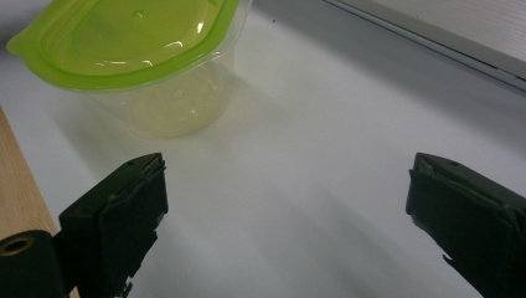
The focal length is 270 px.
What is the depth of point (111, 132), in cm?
17.6
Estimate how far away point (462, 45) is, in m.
0.164
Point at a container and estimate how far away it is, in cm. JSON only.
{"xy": [139, 52], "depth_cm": 12.3}
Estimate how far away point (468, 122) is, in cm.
15.2
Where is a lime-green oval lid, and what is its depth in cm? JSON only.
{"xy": [97, 45], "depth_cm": 12.7}
